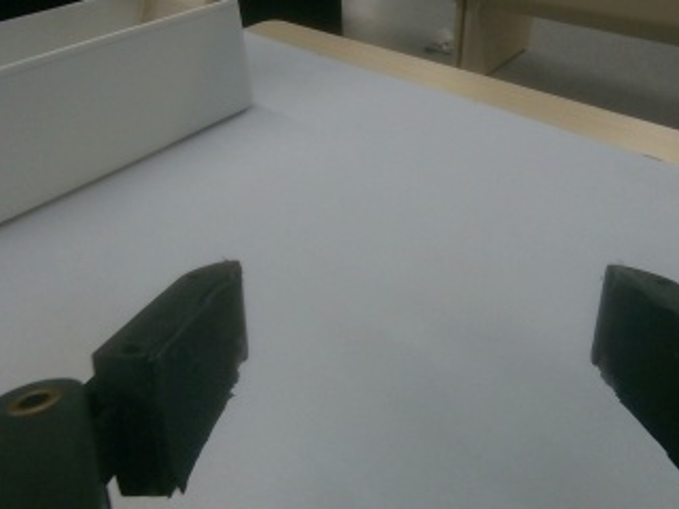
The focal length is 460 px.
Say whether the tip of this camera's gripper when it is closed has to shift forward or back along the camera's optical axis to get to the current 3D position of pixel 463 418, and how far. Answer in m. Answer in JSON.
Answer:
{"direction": "forward", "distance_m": 0.092}

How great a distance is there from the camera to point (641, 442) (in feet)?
0.61

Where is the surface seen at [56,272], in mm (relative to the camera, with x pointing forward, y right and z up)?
(295, -173, -11)

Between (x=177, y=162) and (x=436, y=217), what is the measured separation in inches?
8.29

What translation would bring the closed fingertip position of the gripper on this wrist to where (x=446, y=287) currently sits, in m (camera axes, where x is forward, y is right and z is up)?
(0.146, 0.043, -0.010)

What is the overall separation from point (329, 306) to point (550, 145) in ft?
0.74

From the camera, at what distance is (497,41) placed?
1926 millimetres

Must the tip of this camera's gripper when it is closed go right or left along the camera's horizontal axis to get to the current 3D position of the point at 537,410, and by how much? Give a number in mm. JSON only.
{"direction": "right", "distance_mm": 72}

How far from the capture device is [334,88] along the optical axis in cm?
44.9

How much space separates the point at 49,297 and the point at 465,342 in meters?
0.24

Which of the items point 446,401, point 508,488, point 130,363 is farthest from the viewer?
point 446,401

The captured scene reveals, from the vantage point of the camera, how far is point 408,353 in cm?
23.0

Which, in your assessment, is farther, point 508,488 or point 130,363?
point 508,488

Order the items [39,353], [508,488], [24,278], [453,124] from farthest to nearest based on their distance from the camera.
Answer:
[453,124] > [24,278] > [39,353] > [508,488]

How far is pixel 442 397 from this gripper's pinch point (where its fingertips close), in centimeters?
11.9

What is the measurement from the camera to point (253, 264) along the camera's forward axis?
28.5 cm

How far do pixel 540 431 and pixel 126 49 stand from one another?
0.35 metres

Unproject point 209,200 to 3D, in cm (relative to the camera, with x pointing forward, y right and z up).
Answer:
(33.5, -9.2, 3.8)

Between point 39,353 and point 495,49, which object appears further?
point 495,49

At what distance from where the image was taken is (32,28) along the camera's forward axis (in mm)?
372

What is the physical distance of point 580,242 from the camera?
0.893 feet

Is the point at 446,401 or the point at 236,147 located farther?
the point at 236,147

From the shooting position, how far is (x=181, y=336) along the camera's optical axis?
2.87 inches

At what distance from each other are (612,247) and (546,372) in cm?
10.5

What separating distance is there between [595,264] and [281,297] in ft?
0.60

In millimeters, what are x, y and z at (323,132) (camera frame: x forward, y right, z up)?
(390, -13, 103)

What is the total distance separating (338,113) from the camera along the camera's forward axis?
1.352 feet
